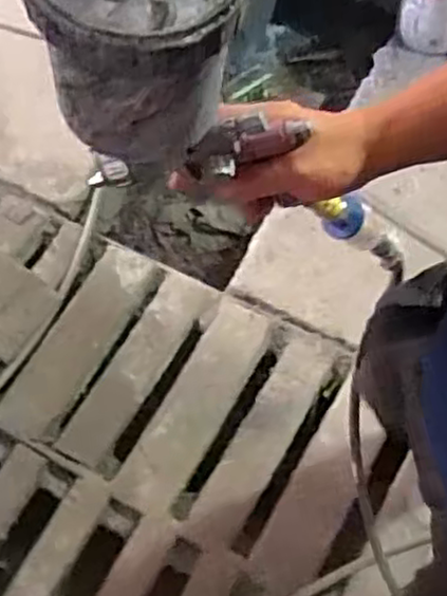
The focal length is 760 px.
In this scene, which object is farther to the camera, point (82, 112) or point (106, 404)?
point (106, 404)

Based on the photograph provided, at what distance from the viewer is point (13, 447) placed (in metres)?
1.44

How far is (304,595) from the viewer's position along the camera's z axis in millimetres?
1258

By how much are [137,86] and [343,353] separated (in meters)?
1.15

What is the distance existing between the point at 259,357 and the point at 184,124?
1.07 metres

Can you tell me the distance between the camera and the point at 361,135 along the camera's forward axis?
1.616 feet

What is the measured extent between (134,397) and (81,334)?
0.589 ft

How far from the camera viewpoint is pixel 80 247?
1.60 metres

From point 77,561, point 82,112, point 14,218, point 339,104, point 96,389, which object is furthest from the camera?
point 339,104

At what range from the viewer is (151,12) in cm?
30.3

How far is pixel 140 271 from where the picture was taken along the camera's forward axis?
1.55 m

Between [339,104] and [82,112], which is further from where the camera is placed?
[339,104]

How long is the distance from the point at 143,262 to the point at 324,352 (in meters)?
0.41

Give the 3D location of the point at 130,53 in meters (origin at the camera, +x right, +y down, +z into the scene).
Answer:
(-0.037, -0.098, 0.303)

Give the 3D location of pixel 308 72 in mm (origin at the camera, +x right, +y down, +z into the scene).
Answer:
(239, -636, 2110)

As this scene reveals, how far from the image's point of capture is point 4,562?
1.39 m

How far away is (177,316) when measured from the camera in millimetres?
1515

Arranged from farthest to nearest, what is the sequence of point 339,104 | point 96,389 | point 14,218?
point 339,104
point 14,218
point 96,389

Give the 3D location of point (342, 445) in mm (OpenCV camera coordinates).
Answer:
(207, 255, 1311)

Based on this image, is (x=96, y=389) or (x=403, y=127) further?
(x=96, y=389)

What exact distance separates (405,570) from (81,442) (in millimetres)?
607

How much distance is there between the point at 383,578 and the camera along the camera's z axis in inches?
48.95

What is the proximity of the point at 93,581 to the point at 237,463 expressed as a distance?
309 millimetres
